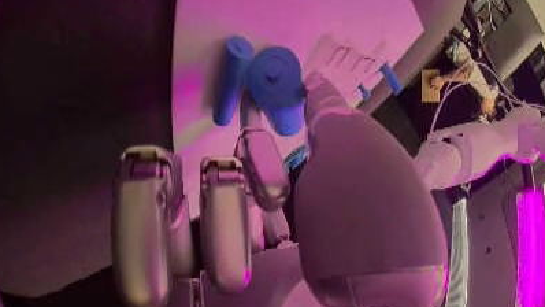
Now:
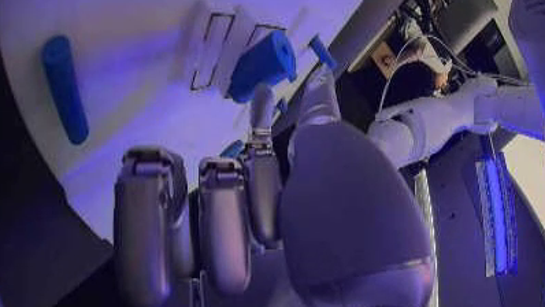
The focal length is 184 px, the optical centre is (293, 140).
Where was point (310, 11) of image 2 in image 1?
[387, 43]
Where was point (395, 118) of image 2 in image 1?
[445, 140]
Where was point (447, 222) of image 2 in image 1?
[482, 257]
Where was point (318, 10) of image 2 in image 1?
[392, 42]
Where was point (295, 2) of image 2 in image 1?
[380, 37]
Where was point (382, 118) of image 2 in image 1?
[434, 139]
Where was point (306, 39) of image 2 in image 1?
[378, 64]
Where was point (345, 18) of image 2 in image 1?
[408, 46]
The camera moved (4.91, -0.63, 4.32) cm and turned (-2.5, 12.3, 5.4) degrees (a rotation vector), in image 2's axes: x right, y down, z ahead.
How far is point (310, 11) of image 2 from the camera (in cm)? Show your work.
In image 1: (387, 43)
Lens distortion: too large to triangulate
Depth by eye ≈ 19.2 cm
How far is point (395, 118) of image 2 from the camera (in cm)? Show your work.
In image 1: (445, 140)
Lens distortion: too large to triangulate
Depth by eye ≈ 34.9 cm
